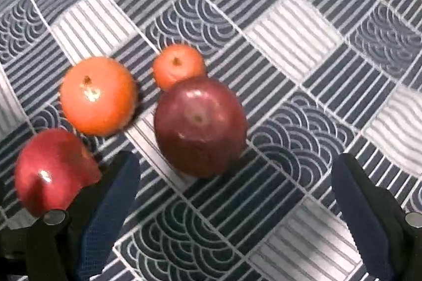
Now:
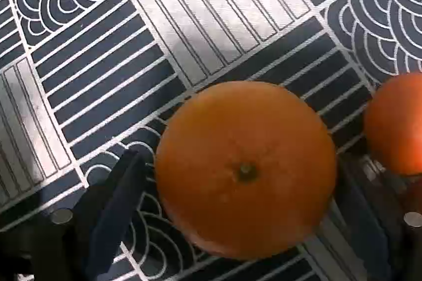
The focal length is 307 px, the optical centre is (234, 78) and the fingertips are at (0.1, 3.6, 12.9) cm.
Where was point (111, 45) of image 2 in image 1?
[45, 61]
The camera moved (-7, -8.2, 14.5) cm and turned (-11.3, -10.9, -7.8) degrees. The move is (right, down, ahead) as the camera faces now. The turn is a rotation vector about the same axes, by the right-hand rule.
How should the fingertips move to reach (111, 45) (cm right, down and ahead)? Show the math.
Same point in image 1: (45, 61)
Lens distortion: too large to triangulate
Depth by eye ≈ 15.6 cm
Right of the camera ≈ -6.7 cm
Down from the camera ≈ -1.8 cm
Offset = (right, down, depth) - fingertips = (-6.7, -1.8, 15.6) - (0.1, 3.6, 12.9) = (-6.8, -5.4, 2.7) cm
Would the fingertips close on that exact spot? no
